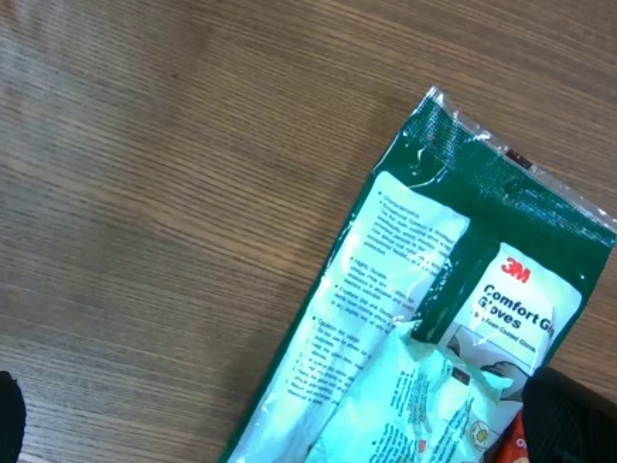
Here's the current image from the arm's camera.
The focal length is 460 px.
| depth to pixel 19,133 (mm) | 207 |
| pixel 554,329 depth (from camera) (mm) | 245 |
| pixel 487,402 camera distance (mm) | 215 |
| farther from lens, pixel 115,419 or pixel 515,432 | pixel 115,419 |
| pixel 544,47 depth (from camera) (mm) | 254 |
